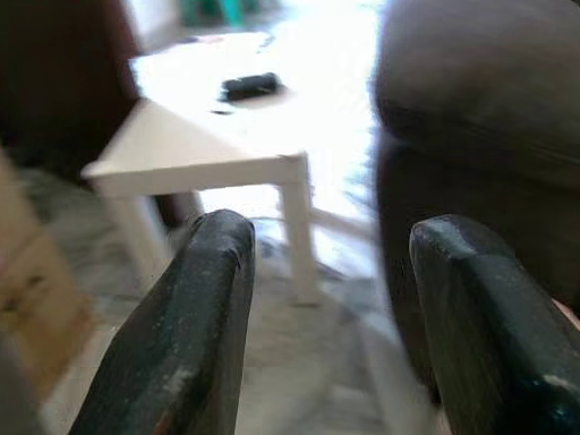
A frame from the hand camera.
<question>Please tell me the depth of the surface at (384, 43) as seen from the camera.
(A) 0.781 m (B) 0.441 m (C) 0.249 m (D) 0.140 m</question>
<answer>B</answer>
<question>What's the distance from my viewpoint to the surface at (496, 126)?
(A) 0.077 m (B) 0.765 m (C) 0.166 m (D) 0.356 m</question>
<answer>D</answer>
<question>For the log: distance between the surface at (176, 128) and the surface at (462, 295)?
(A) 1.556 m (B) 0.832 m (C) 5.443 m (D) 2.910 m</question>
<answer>B</answer>
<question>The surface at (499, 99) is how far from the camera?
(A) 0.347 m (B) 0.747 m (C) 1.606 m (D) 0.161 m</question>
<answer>A</answer>
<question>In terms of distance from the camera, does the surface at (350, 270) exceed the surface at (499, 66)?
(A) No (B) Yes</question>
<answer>B</answer>
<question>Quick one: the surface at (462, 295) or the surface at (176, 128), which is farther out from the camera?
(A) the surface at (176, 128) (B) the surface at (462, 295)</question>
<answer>A</answer>
